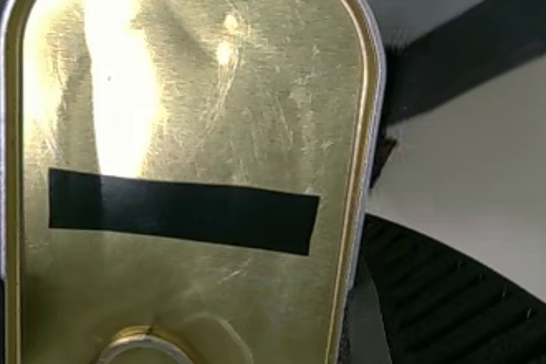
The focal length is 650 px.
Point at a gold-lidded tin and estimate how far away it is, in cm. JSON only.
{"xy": [189, 123], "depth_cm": 9.5}
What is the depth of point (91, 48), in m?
0.09
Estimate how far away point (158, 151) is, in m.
0.10
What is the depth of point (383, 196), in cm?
29.0
